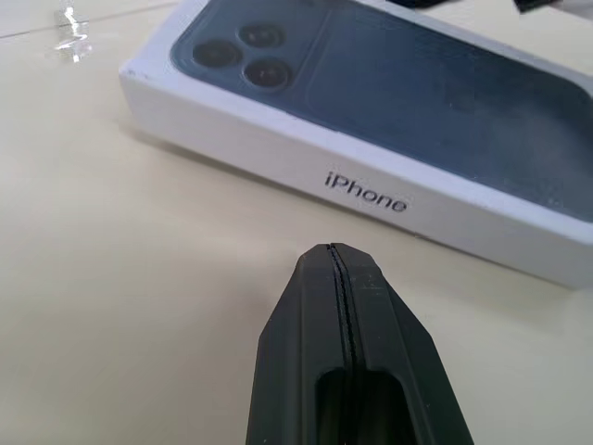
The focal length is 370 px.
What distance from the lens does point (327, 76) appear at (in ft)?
0.40

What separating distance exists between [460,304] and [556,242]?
35mm

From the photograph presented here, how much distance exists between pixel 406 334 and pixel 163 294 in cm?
7.0

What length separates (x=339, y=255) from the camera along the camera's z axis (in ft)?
0.27

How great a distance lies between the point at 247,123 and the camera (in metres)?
0.11

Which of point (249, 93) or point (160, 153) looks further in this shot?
point (160, 153)

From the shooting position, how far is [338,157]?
109 mm

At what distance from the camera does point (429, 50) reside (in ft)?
0.48

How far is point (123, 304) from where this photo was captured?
102 millimetres

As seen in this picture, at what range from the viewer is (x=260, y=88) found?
0.12 metres

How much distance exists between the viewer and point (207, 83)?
114 mm

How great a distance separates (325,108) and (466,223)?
5.8 cm

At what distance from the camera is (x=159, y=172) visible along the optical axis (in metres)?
0.13

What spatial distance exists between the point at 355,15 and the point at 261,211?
9.0 cm

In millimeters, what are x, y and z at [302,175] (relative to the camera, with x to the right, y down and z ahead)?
(2, -16, 119)

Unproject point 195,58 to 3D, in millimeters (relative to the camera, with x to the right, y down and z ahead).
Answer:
(-33, -54, 119)

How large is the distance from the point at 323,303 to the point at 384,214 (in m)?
0.06

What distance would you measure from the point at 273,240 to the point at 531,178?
0.283ft

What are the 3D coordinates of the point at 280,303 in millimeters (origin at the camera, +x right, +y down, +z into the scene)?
(-3, 16, 74)

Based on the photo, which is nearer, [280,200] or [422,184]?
[422,184]
